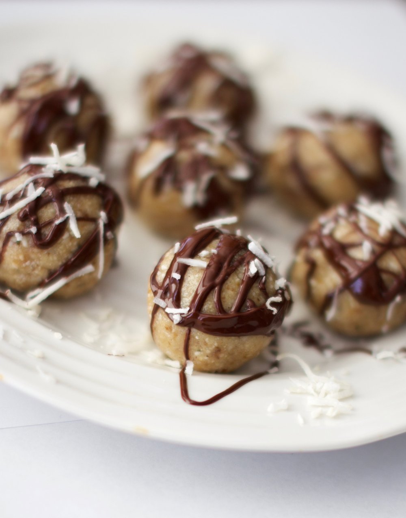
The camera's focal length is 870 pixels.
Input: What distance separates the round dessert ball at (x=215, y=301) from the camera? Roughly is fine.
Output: around 20cm
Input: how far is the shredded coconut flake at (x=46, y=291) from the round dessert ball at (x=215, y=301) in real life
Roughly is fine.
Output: around 4cm
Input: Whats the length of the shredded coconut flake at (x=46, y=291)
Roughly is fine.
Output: around 2cm
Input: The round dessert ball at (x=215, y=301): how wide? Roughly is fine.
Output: around 3cm
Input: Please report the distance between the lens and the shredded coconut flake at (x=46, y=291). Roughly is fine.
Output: around 22cm
